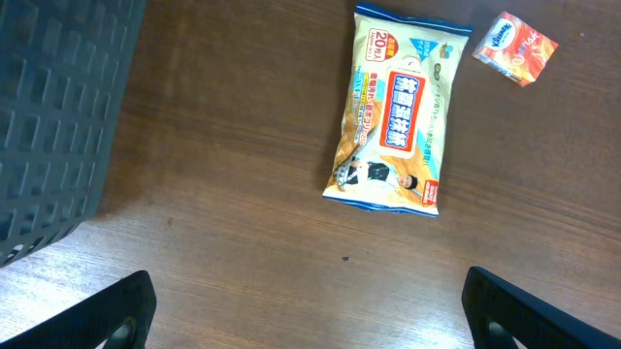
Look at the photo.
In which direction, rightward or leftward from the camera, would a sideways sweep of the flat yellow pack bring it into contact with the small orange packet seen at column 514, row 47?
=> rightward
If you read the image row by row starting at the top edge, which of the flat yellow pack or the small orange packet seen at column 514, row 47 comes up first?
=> the small orange packet
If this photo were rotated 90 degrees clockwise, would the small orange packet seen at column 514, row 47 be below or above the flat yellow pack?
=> below
